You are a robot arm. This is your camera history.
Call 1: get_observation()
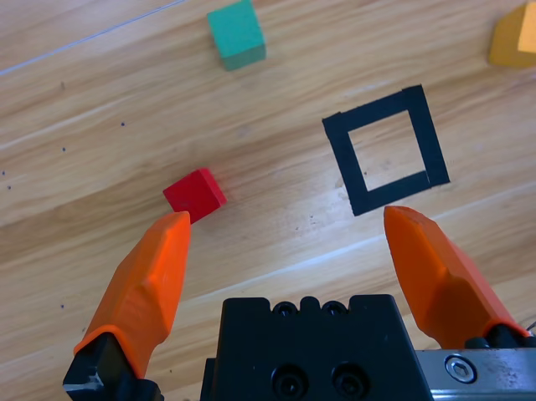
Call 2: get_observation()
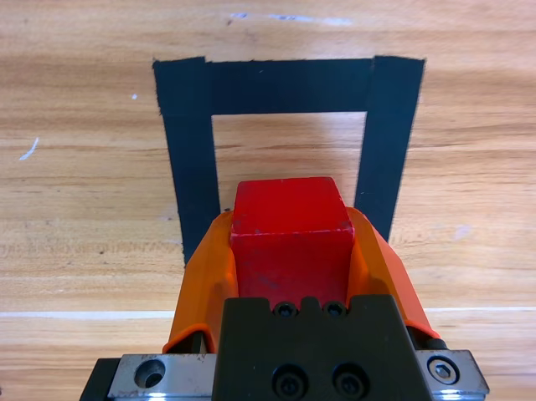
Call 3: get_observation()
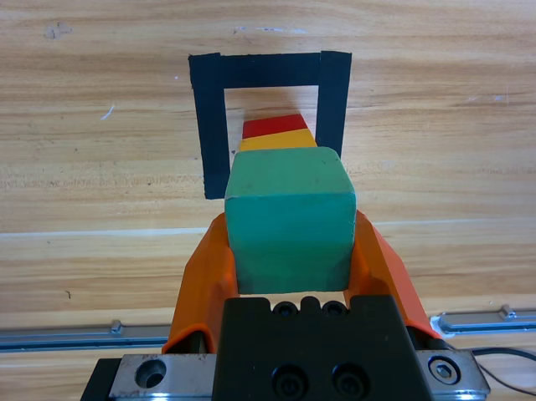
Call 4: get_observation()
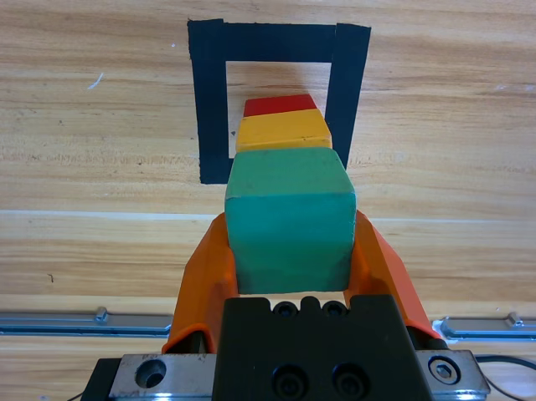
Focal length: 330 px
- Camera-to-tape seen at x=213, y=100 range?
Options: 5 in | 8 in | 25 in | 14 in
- 8 in
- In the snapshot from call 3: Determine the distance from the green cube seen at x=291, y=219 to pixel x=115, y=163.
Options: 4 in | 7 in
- 7 in
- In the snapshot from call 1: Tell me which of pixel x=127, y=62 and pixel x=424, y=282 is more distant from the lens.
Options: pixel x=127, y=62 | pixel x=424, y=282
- pixel x=127, y=62
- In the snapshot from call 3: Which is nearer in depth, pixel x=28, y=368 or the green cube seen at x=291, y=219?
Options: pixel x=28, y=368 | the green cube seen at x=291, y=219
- the green cube seen at x=291, y=219
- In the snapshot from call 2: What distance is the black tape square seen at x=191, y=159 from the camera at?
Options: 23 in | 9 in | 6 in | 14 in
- 6 in
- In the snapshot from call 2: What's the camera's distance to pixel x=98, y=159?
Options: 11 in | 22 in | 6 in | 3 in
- 6 in
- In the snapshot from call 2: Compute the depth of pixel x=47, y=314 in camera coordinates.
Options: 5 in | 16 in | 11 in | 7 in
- 7 in
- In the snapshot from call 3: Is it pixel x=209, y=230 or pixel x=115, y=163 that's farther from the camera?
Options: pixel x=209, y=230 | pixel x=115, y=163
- pixel x=115, y=163
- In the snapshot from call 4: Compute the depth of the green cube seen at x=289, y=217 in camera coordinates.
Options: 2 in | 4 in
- 4 in
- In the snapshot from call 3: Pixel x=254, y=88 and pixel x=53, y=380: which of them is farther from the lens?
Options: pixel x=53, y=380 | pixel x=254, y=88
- pixel x=53, y=380
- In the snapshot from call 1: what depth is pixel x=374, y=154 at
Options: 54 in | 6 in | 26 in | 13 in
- 13 in
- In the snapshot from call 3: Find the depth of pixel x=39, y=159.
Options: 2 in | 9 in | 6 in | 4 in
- 9 in
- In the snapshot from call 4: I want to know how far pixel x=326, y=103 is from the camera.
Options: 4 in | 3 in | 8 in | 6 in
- 8 in
